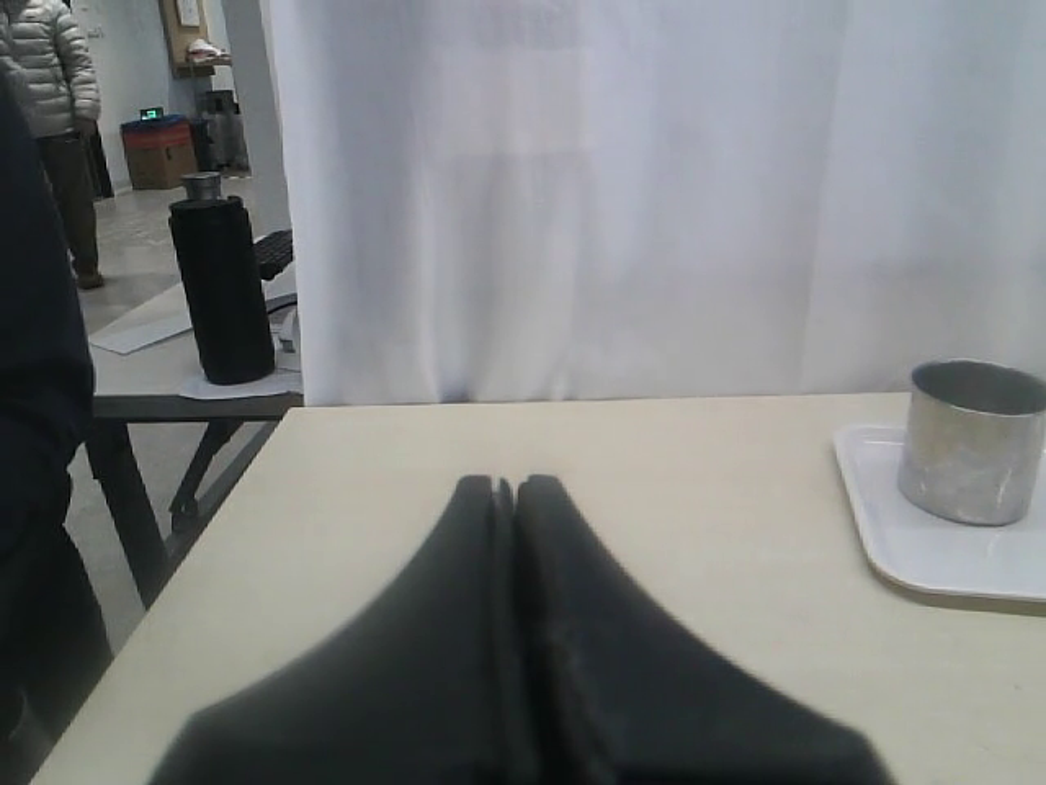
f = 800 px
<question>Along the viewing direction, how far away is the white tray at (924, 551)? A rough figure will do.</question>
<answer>48 centimeters</answer>
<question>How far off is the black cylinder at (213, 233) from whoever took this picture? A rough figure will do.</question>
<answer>75 centimeters</answer>
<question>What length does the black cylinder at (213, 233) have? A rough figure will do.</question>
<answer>18 centimeters</answer>
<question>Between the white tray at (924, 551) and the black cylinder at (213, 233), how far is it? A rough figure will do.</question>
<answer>63 centimeters</answer>
